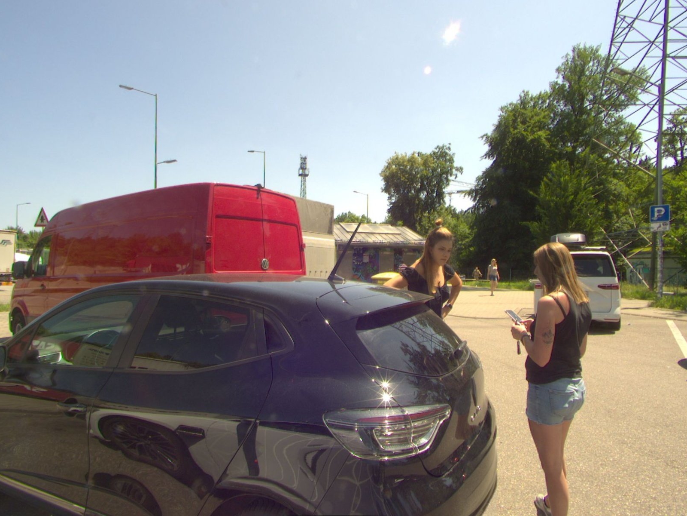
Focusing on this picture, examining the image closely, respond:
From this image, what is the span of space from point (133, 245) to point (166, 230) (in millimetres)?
752

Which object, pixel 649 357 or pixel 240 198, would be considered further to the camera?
pixel 649 357

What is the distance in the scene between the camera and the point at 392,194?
68.7m

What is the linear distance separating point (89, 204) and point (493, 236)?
5039cm

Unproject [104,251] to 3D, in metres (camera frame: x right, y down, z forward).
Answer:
(-3.54, -0.09, 6.16)

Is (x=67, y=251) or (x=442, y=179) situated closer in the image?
(x=67, y=251)

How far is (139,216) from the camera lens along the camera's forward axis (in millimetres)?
5721

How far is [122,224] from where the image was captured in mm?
5936

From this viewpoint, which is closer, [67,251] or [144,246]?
[144,246]

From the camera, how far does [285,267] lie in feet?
19.2

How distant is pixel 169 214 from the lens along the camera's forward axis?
5.32 meters

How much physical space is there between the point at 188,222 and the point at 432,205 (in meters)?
59.3

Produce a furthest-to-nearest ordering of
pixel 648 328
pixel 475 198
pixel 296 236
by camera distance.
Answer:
pixel 475 198
pixel 648 328
pixel 296 236

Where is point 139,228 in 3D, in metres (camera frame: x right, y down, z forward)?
(-2.78, -0.39, 5.68)

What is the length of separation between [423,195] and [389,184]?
548 centimetres

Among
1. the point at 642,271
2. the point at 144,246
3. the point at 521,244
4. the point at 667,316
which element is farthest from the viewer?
the point at 521,244

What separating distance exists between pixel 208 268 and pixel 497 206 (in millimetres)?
53383

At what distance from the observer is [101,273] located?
6.12 meters

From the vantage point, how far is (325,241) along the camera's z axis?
932 centimetres

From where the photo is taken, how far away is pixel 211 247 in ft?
16.1

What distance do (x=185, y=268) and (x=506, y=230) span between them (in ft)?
170

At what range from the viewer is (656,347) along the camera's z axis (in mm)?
8116

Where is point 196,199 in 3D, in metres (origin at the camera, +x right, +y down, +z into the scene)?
(-1.78, -0.68, 5.07)
